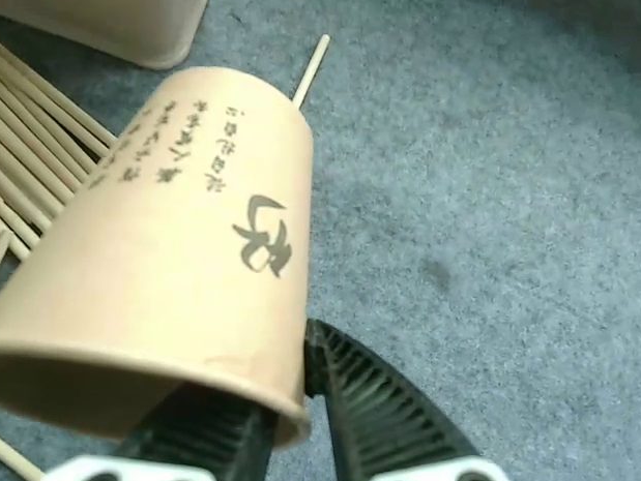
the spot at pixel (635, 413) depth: 28.4 cm.
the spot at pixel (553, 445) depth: 26.4 cm.
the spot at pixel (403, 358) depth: 25.3 cm.
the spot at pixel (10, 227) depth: 21.3 cm.
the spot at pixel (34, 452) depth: 20.0 cm.
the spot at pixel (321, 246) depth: 25.6 cm.
